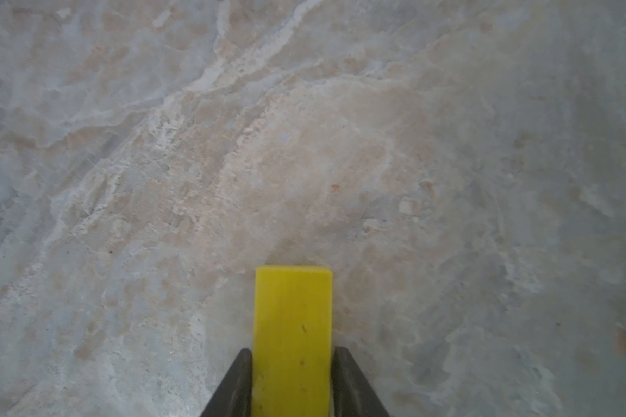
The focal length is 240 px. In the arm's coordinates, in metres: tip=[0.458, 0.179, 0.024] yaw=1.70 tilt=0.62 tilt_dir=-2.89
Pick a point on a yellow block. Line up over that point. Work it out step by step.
Yellow block: at (293, 310)
Spot straight below the gripper: (294, 358)
Offset right in the picture ≈ 0.000 m
Offset up in the picture ≈ 0.019 m
Picture right, in the arm's axes = (cos(yaw), sin(yaw)) = (cos(1.70), sin(1.70)) = (-0.129, 0.992)
Picture up, in the arm's axes = (-sin(yaw), cos(yaw)) = (-0.992, -0.129)
Move = offset right × picture right + offset up × picture up = 0.000 × (-0.129, 0.992) + 0.019 × (-0.992, -0.129) = (-0.019, -0.002) m
Target = tip + move = (0.458, 0.179) + (-0.019, -0.002) = (0.439, 0.177) m
Distance to move = √((-0.019)² + (-0.002)²) = 0.019 m
Lined up already (within 0.02 m)? 0.019 < 0.02, so yes
